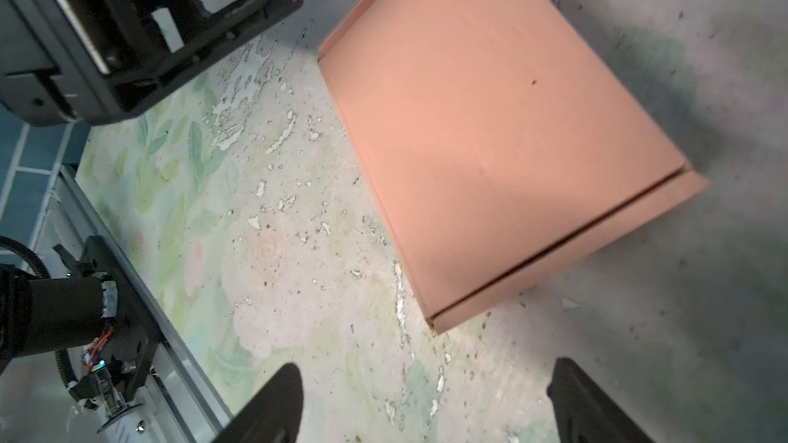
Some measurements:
Find the true width of the box at pixel (517, 160).

Around 100 mm.

What's the distance to the box at pixel (517, 160) from the camera position?

Around 121 mm.

